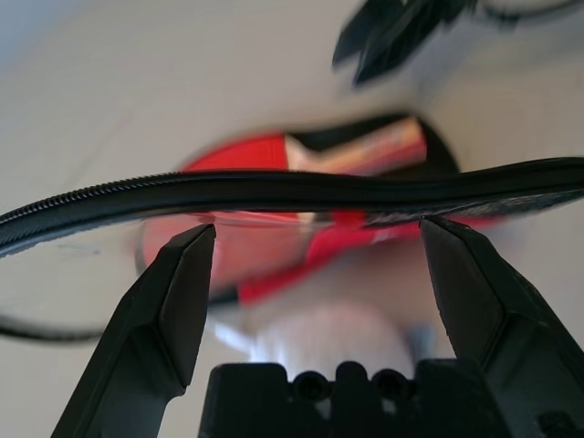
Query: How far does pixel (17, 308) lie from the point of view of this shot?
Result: Depth: 315 mm.
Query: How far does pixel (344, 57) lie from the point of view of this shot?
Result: Depth: 367 mm.
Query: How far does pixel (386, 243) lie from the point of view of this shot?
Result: Depth: 252 mm.
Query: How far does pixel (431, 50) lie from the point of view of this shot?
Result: Depth: 355 mm.
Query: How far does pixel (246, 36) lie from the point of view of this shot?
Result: Depth: 484 mm.
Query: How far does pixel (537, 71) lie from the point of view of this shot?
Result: Depth: 297 mm.
